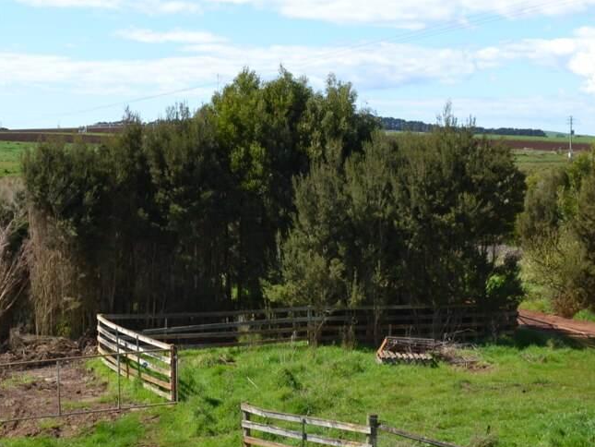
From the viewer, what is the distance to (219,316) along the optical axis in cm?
3322

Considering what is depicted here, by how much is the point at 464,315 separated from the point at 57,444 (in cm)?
1414

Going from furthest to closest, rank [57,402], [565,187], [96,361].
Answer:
[565,187] → [96,361] → [57,402]

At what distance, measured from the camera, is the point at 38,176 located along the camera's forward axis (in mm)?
32206

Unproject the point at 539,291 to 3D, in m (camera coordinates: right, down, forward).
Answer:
(8.91, 2.51, 42.22)

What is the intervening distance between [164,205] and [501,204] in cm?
950

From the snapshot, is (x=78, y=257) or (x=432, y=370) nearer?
(x=432, y=370)

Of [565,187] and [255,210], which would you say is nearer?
[255,210]

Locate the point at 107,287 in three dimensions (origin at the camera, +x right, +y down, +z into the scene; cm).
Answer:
(-545, 185, 3278)

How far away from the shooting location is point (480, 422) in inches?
843

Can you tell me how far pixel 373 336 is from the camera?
102 ft

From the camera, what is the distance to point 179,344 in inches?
1239

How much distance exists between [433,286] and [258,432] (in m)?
12.4

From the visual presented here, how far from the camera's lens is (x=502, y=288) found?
1273 inches

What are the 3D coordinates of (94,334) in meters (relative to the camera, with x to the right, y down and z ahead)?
(-5.72, 3.14, 32.11)

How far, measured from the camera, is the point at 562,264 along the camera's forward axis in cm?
3886

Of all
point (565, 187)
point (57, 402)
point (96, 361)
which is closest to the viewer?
point (57, 402)

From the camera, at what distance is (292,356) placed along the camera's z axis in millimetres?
27782

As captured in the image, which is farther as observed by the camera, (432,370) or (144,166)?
(144,166)

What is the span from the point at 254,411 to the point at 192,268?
15203 mm

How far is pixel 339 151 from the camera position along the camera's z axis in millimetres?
32122

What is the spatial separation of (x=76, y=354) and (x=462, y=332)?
10.5m

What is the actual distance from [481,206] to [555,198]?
24.2 metres
